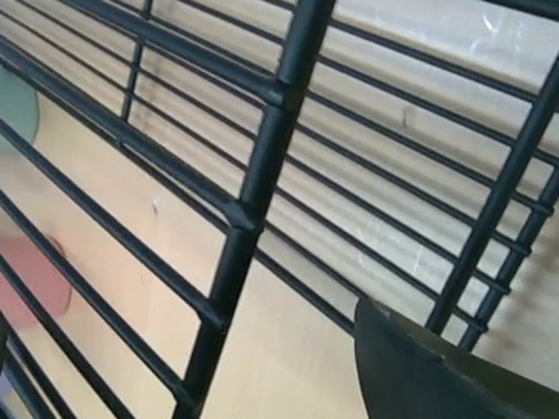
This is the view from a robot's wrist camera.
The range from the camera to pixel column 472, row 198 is 8 inches.
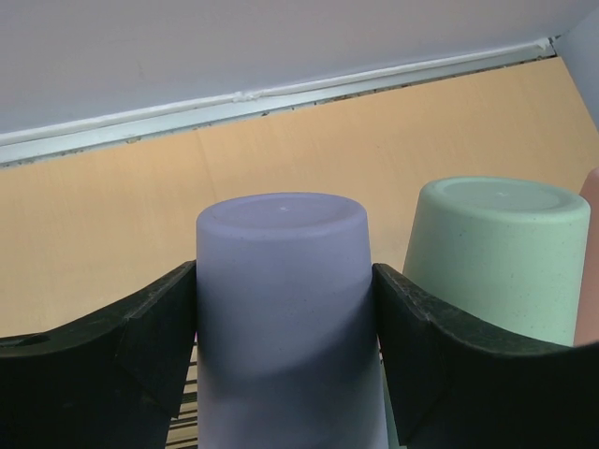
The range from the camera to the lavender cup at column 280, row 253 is 4 inches.
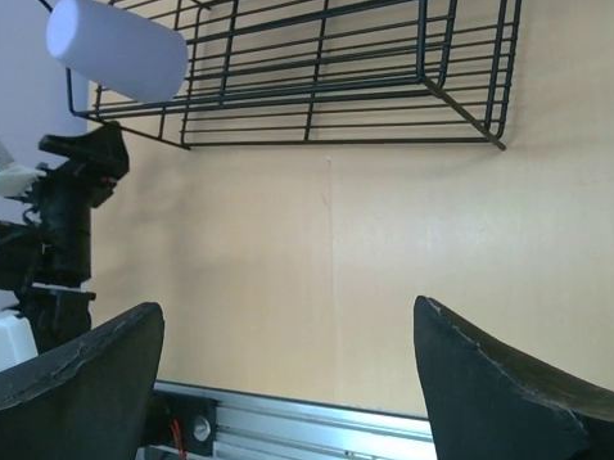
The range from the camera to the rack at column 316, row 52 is 22 inches.
